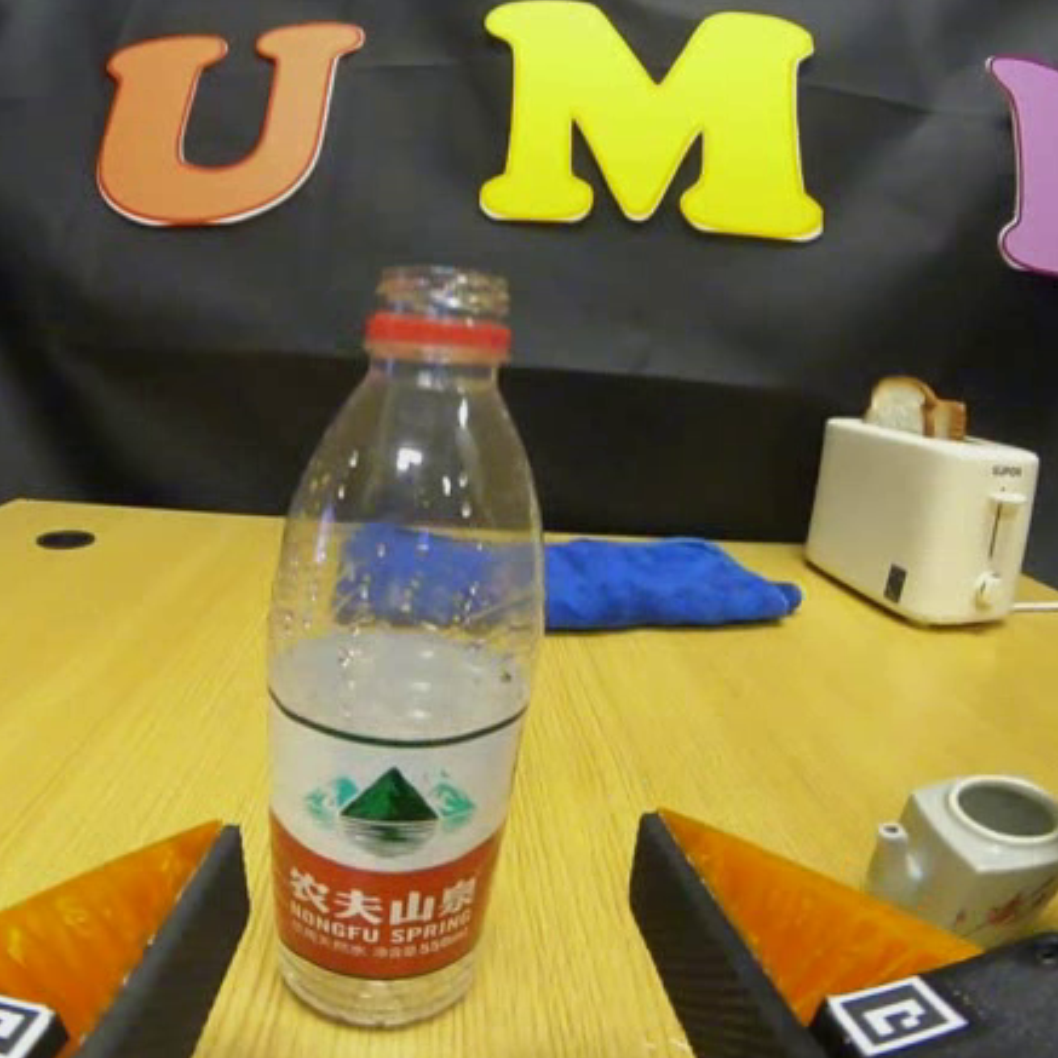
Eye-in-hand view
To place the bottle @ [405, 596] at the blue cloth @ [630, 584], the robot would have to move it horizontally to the right in the image.
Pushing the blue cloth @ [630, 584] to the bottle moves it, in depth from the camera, closer
